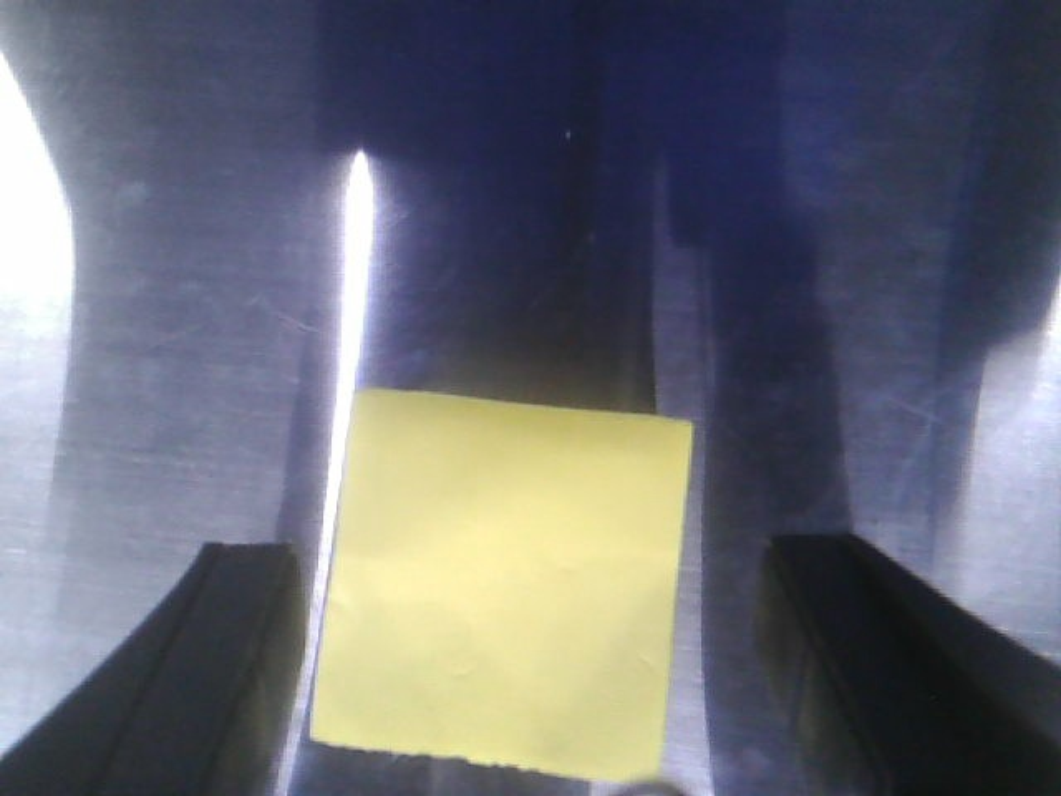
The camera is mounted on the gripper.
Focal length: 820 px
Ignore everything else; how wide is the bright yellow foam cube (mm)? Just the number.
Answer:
60
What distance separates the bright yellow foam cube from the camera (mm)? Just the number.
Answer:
144
